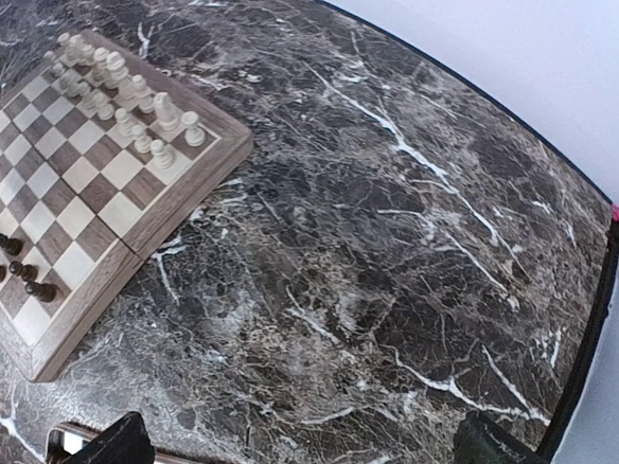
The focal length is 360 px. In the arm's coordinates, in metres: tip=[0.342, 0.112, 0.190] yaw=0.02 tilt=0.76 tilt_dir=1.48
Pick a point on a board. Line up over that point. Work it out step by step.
Board: at (91, 206)
Spot straight below the gripper: (279, 393)
Error right in the picture: about -0.163 m
Error up in the picture: about 0.142 m
Picture right, in the arm's axes = (cos(yaw), sin(yaw)) = (cos(0.02), sin(0.02)) = (1.000, 0.020)
Picture up, in the arm's axes = (-sin(yaw), cos(yaw)) = (-0.020, 1.000)
Move = error right * picture right + error up * picture up = -0.163 * (1.000, 0.020) + 0.142 * (-0.020, 1.000) = (-0.166, 0.139) m
New position = tip + move = (0.342, 0.112) + (-0.166, 0.139) = (0.176, 0.251) m
Length of the move = sqrt((-0.166)^2 + 0.139^2) = 0.217 m
Already lined up (within 0.02 m)? 0.217 >= 0.02, so no
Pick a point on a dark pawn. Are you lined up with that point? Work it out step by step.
Dark pawn: at (11, 245)
Spot straight below the gripper: (279, 393)
Error right in the picture: about -0.235 m
Error up in the picture: about 0.103 m
Picture right, in the arm's axes = (cos(yaw), sin(yaw)) = (cos(0.02), sin(0.02)) = (1.000, 0.020)
Picture up, in the arm's axes = (-sin(yaw), cos(yaw)) = (-0.020, 1.000)
Move = error right * picture right + error up * picture up = -0.235 * (1.000, 0.020) + 0.103 * (-0.020, 1.000) = (-0.237, 0.098) m
New position = tip + move = (0.342, 0.112) + (-0.237, 0.098) = (0.105, 0.210) m
Length of the move = sqrt((-0.237)^2 + 0.098^2) = 0.256 m
Lined up (within 0.02 m)? 0.256 >= 0.02, so no
